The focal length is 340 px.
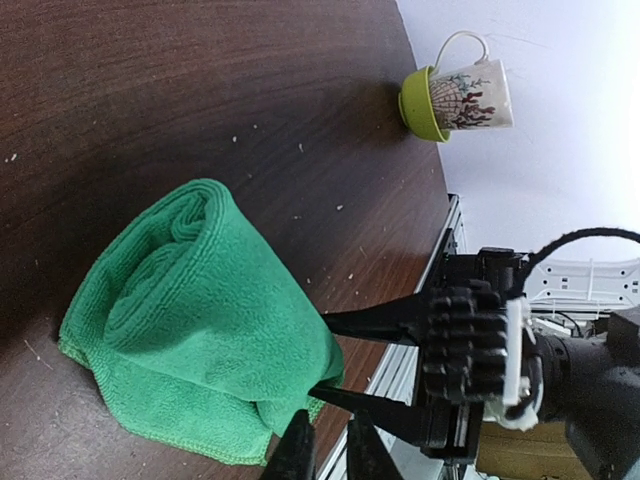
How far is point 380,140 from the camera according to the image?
37.2 centimetres

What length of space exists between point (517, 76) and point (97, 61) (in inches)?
24.56

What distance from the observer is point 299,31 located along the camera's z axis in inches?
9.84

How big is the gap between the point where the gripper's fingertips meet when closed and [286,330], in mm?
56

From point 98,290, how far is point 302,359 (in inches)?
3.77

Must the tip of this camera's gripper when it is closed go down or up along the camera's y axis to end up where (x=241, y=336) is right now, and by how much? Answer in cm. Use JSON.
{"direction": "up", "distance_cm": 1.9}

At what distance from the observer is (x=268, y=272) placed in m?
0.137

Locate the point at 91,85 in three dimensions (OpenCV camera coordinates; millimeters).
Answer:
(-113, -78, 120)

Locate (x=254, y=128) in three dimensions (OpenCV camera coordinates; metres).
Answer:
(-0.050, -0.082, 0.212)

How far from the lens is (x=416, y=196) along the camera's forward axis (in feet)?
1.539

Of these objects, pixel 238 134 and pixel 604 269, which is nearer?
pixel 238 134

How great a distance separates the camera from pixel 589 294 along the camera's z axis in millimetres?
358

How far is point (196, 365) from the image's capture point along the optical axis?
4.89 inches

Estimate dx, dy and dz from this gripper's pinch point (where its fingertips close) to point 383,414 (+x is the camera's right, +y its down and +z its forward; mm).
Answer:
(27, 30, 62)

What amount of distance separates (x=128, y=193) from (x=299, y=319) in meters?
0.102

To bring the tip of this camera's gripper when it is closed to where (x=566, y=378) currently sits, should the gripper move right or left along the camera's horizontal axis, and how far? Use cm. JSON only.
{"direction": "right", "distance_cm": 13.5}

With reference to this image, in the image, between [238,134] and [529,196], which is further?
[529,196]

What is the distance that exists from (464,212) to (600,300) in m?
0.381

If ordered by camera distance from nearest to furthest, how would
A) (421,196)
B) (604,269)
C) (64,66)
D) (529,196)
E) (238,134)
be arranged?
(64,66)
(238,134)
(604,269)
(421,196)
(529,196)

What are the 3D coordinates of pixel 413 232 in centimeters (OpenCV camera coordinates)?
(11.7, -2.4, 45.4)

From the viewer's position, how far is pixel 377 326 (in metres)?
0.179

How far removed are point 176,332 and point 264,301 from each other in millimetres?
38

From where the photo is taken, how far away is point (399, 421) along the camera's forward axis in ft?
0.495

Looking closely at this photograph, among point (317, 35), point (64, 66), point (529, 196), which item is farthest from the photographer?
point (529, 196)

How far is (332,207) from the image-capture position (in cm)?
28.8

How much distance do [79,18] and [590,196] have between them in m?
0.768

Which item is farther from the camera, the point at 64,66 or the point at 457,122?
the point at 457,122
